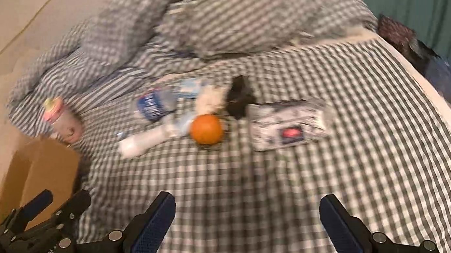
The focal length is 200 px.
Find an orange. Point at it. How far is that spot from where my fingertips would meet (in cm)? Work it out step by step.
Where the fingertips would meet: at (250, 194), depth ≈ 12.9 cm
Orange: at (206, 128), depth ≈ 30.5 cm
Forward = object depth − fingertip depth = 30.5 − 12.9 = 17.6 cm
Right of the fingertips ≈ -6.5 cm
Down from the fingertips ≈ -5.3 cm
Distance = √(forward² + right² + down²) = √(17.6² + (-6.5)² + (-5.3)²) = 19.5 cm
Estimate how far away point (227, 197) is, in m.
0.272
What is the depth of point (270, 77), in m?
0.391
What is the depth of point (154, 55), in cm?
44.7
